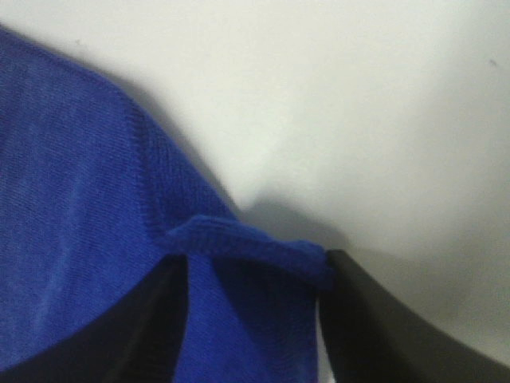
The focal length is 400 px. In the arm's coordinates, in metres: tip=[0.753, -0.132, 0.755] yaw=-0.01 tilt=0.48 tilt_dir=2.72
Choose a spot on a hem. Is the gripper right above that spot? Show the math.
Hem: pixel (248, 248)
Spot straight below the gripper: (262, 275)
Offset right in the picture ≈ 0.000 m
Offset up in the picture ≈ 0.013 m
Picture right, in the arm's axes = (cos(yaw), sin(yaw)) = (cos(-0.01), sin(-0.01)) = (1.000, -0.010)
Picture up, in the arm's axes = (-sin(yaw), cos(yaw)) = (0.010, 1.000)
Move = offset right × picture right + offset up × picture up = 0.000 × (1.000, -0.010) + 0.013 × (0.010, 1.000) = (0.000, 0.013) m
Target = tip + move = (0.753, -0.132) + (0.000, 0.013) = (0.753, -0.119) m
Length of the move = √(0.000² + 0.013²) = 0.013 m
Lined up (within 0.02 m)? 0.013 < 0.02, so yes
